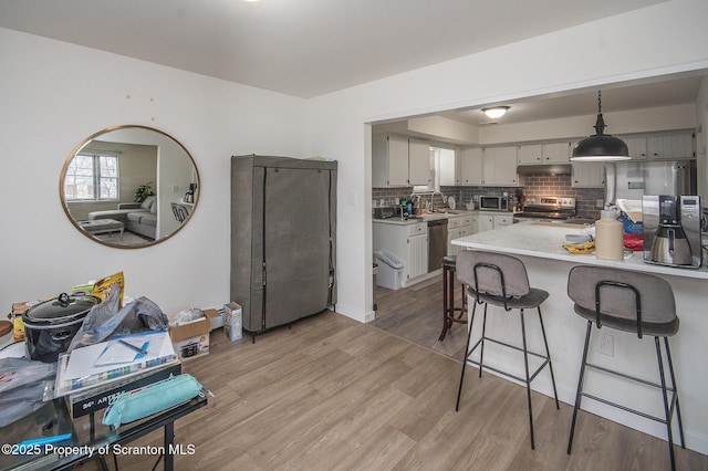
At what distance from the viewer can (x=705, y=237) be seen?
2.47 metres

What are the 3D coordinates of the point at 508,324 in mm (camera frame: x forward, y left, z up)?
(2695, -1181, -681)

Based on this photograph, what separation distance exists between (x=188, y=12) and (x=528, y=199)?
6.15 m

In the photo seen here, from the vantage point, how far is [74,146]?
2709 millimetres

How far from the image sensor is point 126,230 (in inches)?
119

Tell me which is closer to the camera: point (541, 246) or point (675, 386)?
point (675, 386)

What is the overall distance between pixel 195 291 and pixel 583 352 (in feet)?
10.7

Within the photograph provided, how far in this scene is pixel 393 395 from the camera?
8.16ft

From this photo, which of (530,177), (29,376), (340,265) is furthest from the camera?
(530,177)

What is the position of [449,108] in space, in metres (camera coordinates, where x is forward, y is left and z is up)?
(3.00, -0.81, 1.08)

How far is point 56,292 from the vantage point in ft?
8.79

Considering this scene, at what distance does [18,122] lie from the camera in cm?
247

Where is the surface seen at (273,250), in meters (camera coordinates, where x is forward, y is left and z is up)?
(3.42, 0.78, -0.15)

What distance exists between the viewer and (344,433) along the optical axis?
2115 millimetres

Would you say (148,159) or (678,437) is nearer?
(678,437)

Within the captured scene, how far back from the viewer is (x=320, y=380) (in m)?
2.69

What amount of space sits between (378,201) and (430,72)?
2.65 metres

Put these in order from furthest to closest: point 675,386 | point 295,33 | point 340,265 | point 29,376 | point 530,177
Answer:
point 530,177
point 340,265
point 295,33
point 675,386
point 29,376

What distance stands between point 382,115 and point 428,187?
122 inches

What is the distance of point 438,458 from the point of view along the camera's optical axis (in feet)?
6.28

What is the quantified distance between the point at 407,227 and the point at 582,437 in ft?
10.7

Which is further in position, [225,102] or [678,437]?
[225,102]

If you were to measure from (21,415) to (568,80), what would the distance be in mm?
3175
